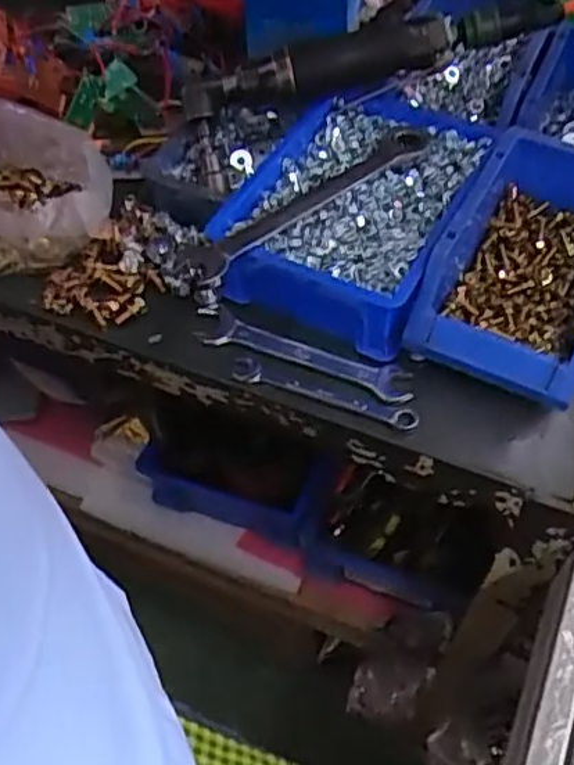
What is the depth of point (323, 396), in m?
0.50
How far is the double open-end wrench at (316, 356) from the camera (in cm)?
53.4
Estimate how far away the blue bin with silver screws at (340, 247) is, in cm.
57.3
